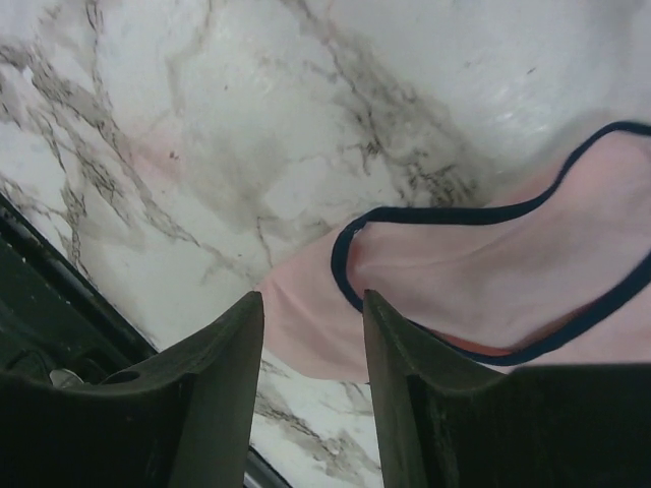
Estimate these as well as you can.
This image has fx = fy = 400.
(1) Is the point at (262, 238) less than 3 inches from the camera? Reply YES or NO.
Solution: NO
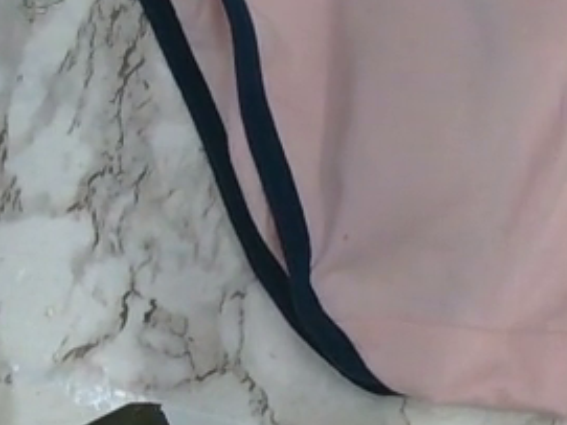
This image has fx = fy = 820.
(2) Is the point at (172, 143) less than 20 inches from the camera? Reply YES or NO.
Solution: YES
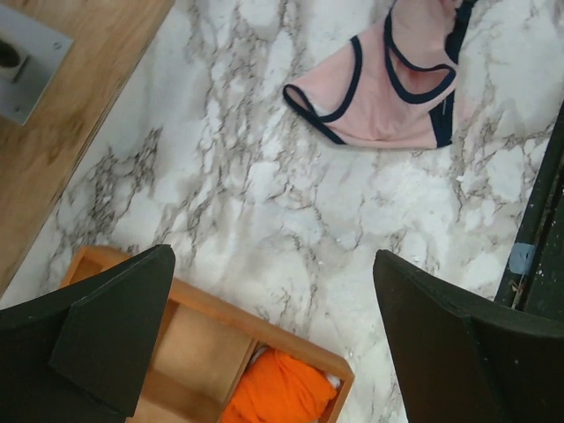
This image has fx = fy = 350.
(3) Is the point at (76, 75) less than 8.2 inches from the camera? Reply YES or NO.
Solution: NO
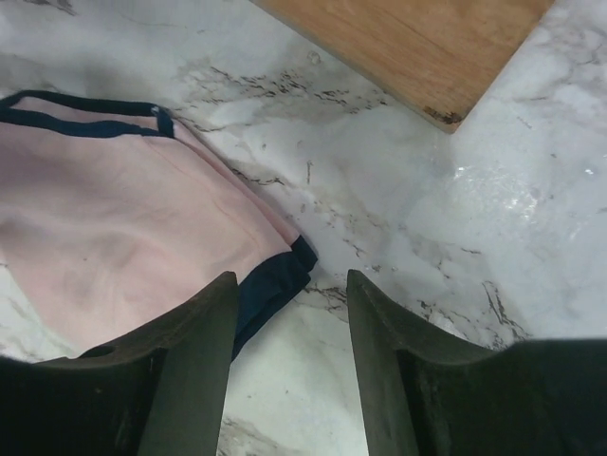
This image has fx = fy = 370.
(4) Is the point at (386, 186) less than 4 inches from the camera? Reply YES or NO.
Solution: NO
